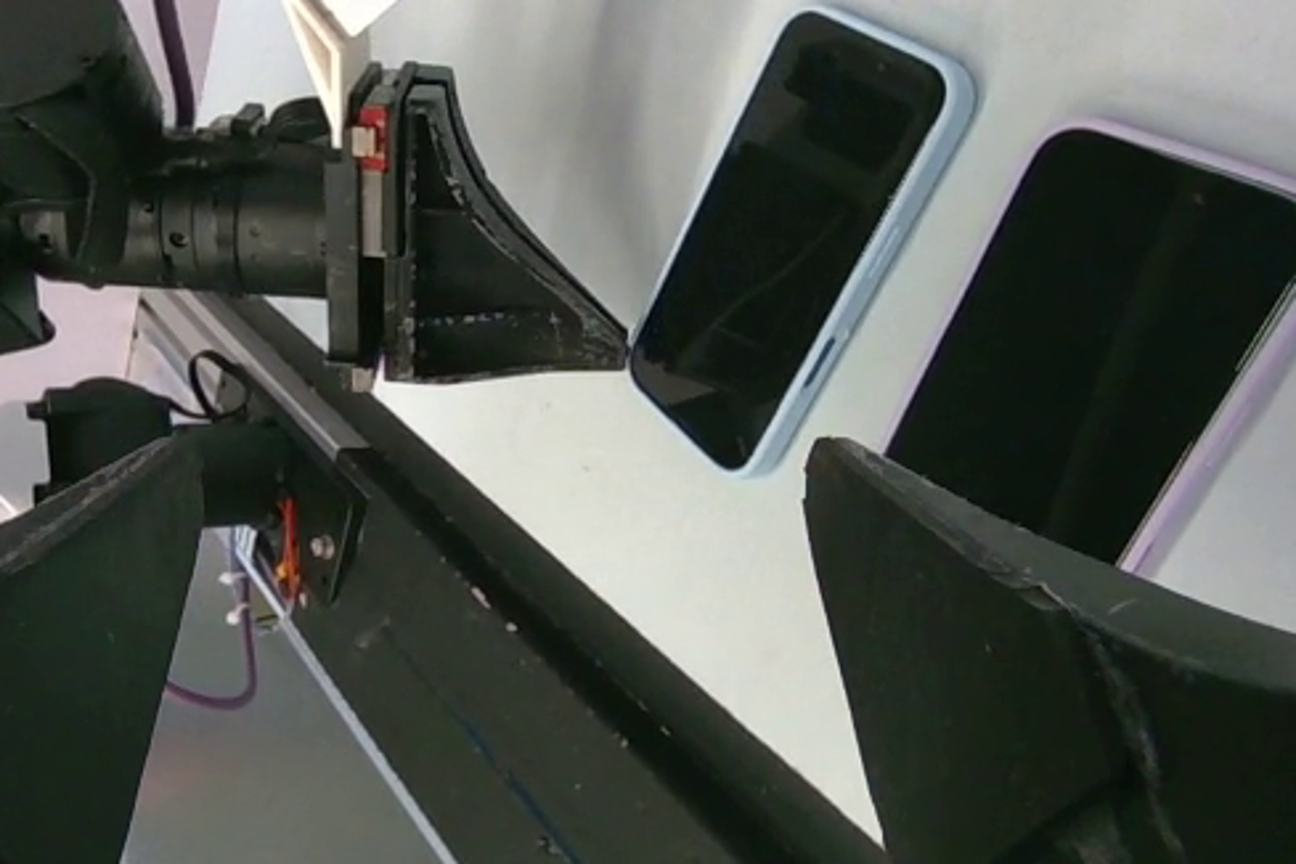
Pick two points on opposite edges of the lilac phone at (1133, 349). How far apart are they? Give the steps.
True size ≈ 6.9 cm
Endpoints: (975, 270), (1229, 397)
Apparent size = √((1229 - 975)² + (397 - 270)²) = 284 px
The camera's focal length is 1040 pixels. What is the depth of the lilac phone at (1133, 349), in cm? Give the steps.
Depth = focal length · true size / apparent size = 1040 · 6.9 / 284 = 25.3 cm
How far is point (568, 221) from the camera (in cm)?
44.3
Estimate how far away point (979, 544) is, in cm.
9.9
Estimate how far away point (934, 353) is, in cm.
29.4
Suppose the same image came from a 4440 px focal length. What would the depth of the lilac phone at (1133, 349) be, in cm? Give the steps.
Depth = focal length · true size / apparent size = 4440 · 6.9 / 284 = 107.9 cm
